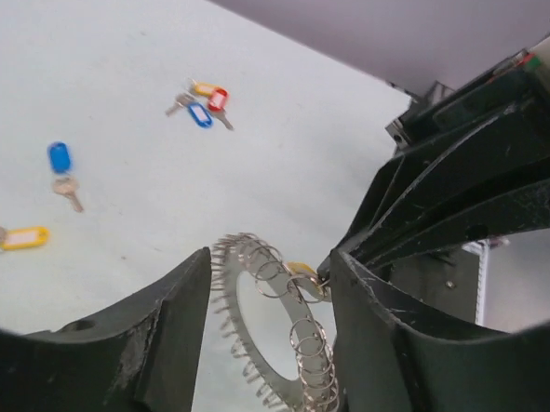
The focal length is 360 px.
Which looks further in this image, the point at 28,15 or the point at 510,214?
the point at 28,15

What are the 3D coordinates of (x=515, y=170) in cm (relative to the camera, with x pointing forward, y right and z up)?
(13.7, 9.1, 1.3)

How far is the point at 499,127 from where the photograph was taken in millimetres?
132

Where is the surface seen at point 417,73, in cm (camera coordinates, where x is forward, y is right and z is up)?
(73.3, 28.6, 26.7)

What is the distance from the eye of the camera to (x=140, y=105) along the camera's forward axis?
0.526 m

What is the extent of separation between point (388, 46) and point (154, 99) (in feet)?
1.525

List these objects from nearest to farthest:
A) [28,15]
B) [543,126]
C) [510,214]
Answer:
[543,126] → [510,214] → [28,15]

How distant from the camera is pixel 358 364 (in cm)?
10.2

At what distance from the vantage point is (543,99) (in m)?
0.127

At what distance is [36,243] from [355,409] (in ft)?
1.274

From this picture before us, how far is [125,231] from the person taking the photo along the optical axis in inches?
16.34

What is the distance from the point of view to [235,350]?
1.212ft

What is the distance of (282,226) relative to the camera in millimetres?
467

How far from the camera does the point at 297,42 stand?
71.2cm

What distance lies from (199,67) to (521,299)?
0.591 metres

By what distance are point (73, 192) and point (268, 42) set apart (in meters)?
0.452

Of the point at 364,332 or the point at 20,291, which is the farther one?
the point at 20,291

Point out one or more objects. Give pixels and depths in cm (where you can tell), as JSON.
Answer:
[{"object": "keyring", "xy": [271, 345]}, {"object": "yellow-tagged key", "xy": [302, 271], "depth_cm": 20.8}]
